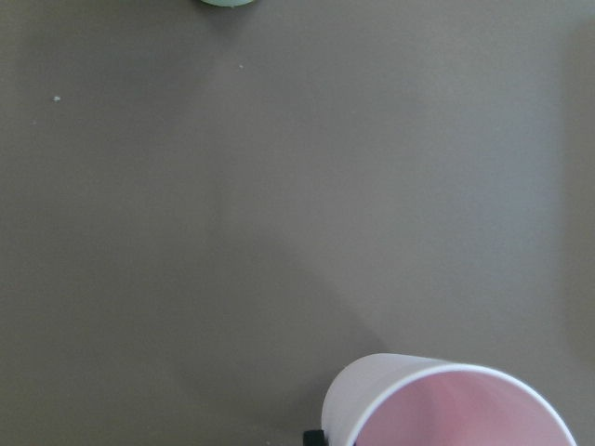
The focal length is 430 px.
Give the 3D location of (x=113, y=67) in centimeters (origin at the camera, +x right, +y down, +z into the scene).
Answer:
(-8.7, -7.5, 20.4)

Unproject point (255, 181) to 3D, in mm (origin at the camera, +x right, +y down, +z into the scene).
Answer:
(-21, -21, 210)

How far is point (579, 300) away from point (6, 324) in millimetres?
282

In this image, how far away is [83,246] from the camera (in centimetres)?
19.4

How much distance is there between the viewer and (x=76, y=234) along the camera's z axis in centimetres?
19.4

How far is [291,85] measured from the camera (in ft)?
0.71

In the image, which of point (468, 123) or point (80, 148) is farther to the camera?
point (468, 123)

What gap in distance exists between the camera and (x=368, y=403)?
0.16 meters

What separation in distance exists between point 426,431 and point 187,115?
0.19m

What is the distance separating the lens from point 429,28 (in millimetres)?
233

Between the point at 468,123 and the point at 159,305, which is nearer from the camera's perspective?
the point at 159,305

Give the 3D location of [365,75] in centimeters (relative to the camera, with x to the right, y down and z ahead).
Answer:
(3.5, -7.8, 22.4)

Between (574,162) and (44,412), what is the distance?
293mm

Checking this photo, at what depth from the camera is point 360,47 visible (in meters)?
0.23

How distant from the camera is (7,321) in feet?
0.61

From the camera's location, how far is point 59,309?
7.50 inches

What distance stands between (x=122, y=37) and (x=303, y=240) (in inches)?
5.11

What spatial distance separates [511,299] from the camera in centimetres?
22.7

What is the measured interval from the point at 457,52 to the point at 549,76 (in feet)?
0.19

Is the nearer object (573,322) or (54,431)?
(54,431)

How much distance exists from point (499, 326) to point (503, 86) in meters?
0.13
